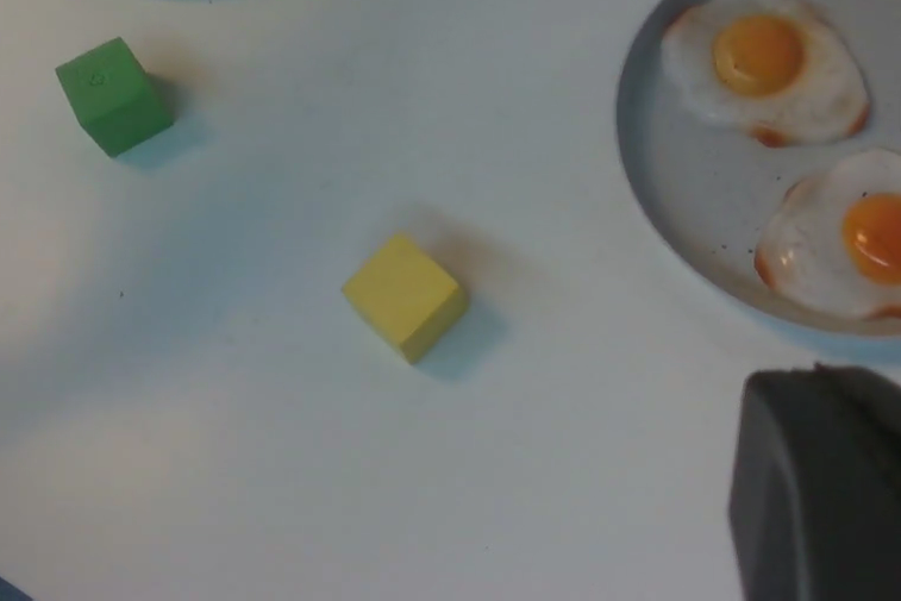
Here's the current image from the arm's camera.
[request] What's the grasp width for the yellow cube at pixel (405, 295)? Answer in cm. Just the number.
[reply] 4.3
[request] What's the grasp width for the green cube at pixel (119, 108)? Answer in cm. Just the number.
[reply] 3.7
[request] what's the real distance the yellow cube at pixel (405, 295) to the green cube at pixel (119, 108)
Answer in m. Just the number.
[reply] 0.161
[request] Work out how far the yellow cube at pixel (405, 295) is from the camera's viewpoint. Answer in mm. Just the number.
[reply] 427
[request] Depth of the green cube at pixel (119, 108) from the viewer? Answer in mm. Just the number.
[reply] 487
